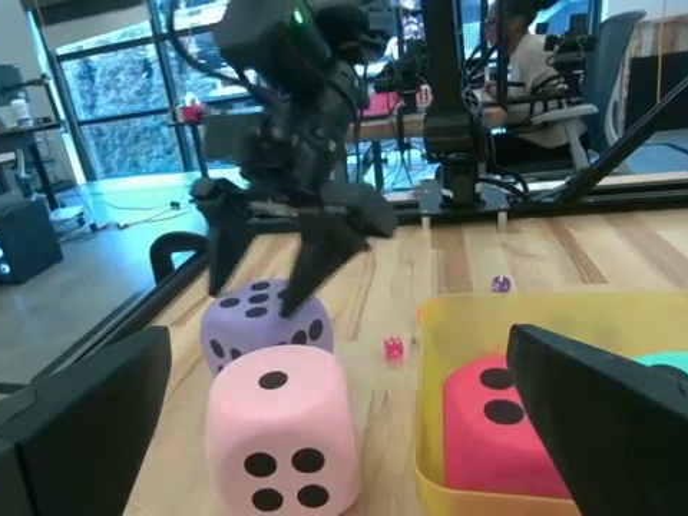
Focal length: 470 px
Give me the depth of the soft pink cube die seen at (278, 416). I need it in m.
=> That's 0.25 m.
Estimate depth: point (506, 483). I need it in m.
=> Approximately 0.21 m.
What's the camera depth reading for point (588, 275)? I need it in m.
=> The depth is 0.51 m.
